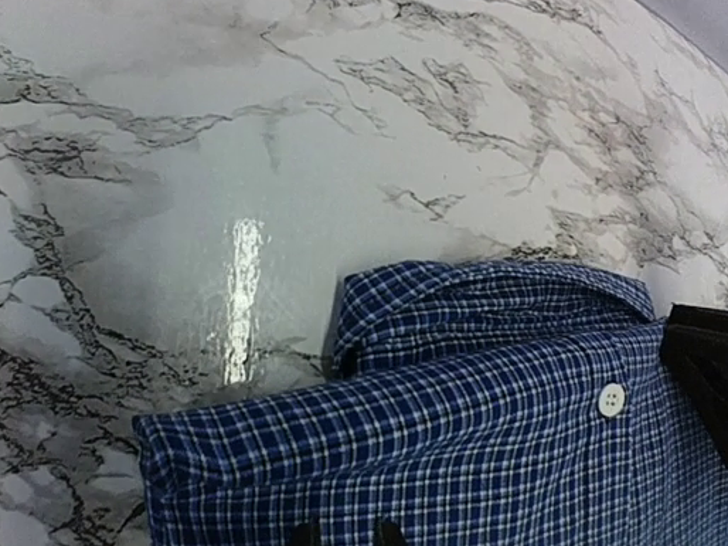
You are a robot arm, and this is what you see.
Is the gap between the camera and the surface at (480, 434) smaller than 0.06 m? No.
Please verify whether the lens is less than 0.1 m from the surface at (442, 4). No.
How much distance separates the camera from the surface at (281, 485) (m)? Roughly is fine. It's 0.12 m away.
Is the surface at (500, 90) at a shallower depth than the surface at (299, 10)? No.
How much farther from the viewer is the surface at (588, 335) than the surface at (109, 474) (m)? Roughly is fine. It's 0.04 m farther away.
